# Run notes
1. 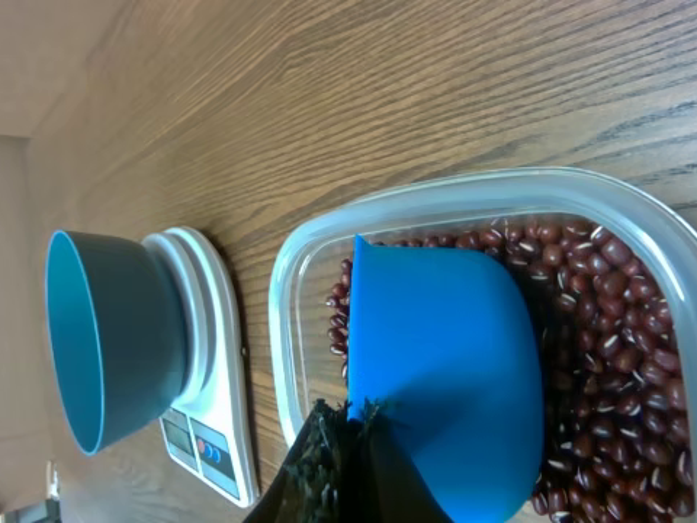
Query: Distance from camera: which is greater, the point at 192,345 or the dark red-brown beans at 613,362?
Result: The point at 192,345.
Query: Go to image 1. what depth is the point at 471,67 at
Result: 8.1 in.
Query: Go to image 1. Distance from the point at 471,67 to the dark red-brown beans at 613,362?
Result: 5.4 in.
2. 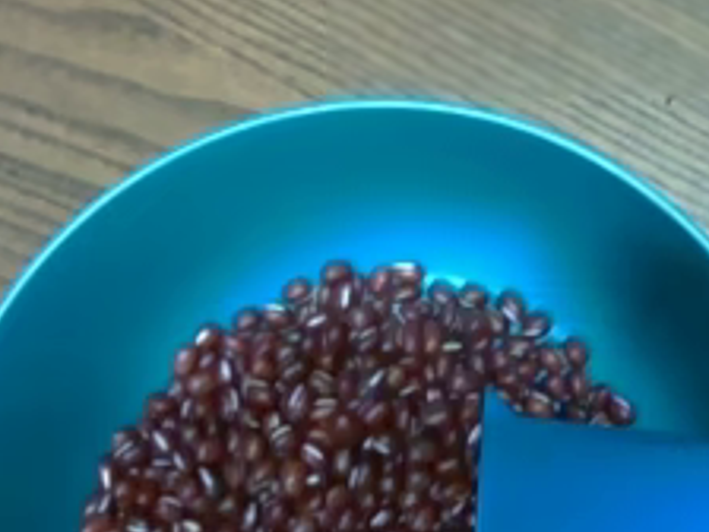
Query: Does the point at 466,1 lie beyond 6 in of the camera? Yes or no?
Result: Yes.
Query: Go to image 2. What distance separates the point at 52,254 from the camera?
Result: 8.0 in.
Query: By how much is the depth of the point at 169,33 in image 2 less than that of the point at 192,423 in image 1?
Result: 3.5 in.
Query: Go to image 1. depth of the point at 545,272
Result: 5.6 in.
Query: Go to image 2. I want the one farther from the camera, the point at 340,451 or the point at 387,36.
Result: The point at 387,36.
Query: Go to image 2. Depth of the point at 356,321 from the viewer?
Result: 9.7 in.
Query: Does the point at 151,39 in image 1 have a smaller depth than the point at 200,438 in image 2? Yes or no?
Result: No.
